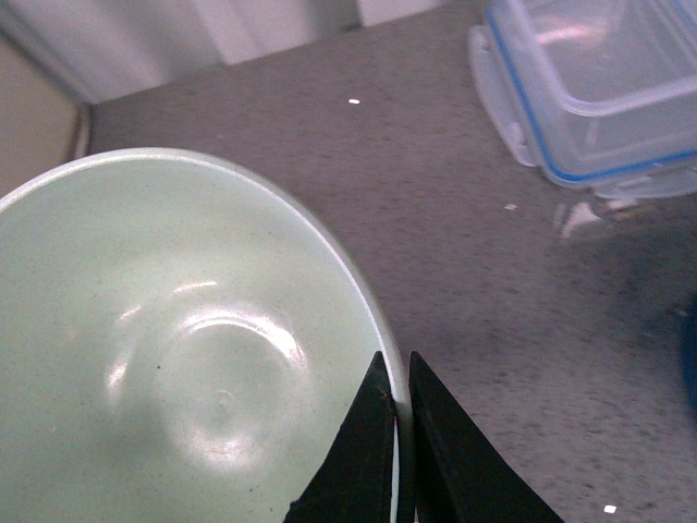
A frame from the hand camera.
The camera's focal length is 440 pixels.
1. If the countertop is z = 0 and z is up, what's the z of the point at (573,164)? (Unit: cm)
1.7
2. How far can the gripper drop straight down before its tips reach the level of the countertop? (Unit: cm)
15.9
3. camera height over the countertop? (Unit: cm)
25.8
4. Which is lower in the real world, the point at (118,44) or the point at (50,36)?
point at (118,44)
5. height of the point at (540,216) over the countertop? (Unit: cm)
0.0
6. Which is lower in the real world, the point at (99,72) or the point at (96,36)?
point at (99,72)
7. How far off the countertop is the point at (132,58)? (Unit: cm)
2.7
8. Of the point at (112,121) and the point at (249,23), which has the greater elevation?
point at (249,23)
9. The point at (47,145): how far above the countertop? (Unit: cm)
3.2
